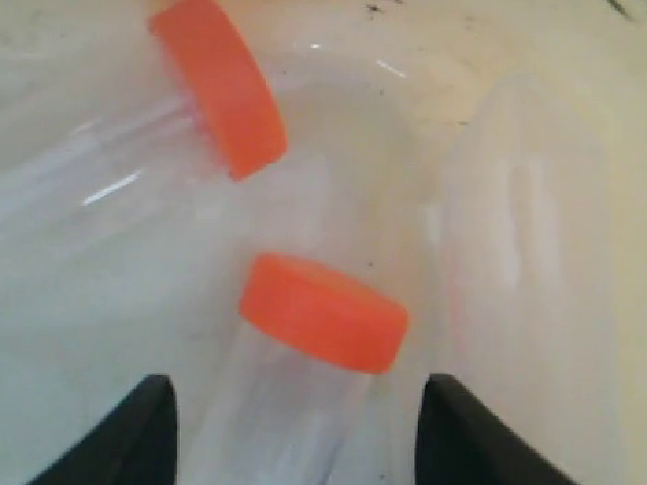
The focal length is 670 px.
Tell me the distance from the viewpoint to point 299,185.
about 14.9 centimeters
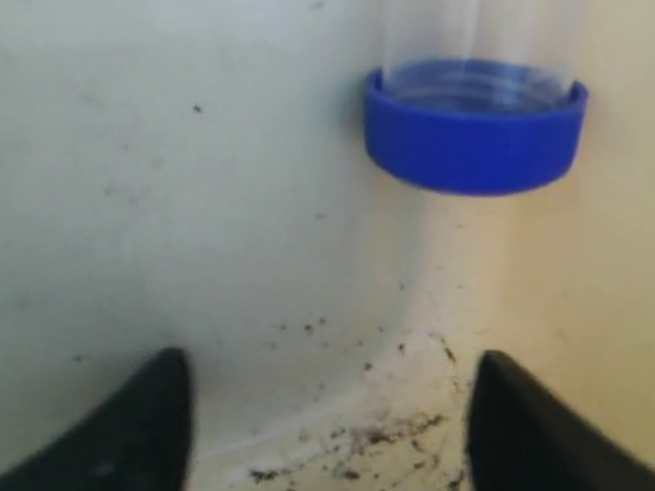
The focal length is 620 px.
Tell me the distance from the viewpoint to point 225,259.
about 11.3 centimeters
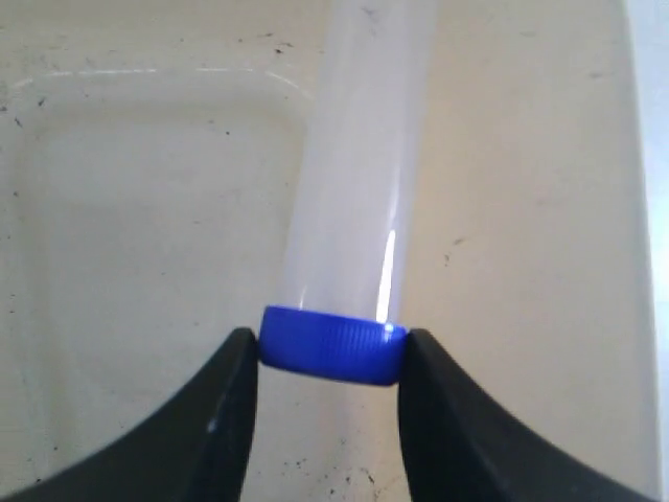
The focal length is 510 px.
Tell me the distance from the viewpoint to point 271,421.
about 22.7 centimeters
